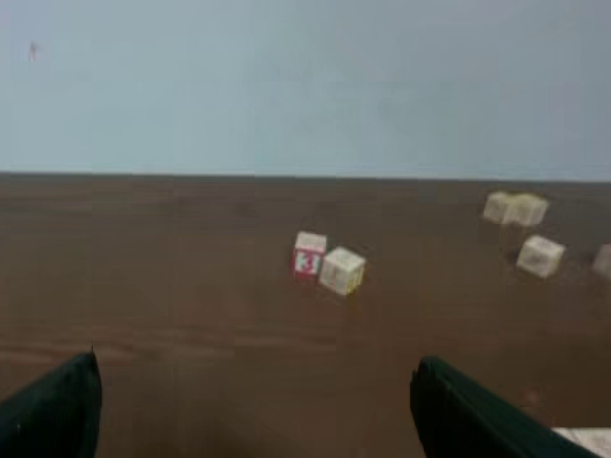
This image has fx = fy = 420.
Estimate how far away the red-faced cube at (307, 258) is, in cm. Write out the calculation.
Real size ≈ 4.2 cm
Opposite edges: (305, 275), (312, 233)
Apparent size = sqrt((312 - 305)^2 + (275 - 233)^2) = 43 px
Depth = focal length * real size / apparent size = 420 * 4.2 / 43 = 41.0 cm
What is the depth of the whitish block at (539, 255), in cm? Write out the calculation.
Real size ≈ 3.8 cm
Opposite edges: (533, 272), (547, 239)
Apparent size = sqrt((547 - 533)^2 + (272 - 239)^2) = 36 px
Depth = focal length * real size / apparent size = 420 * 3.8 / 36 = 44.3 cm
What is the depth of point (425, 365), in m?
0.089
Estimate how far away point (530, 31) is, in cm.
55.5
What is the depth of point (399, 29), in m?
0.537
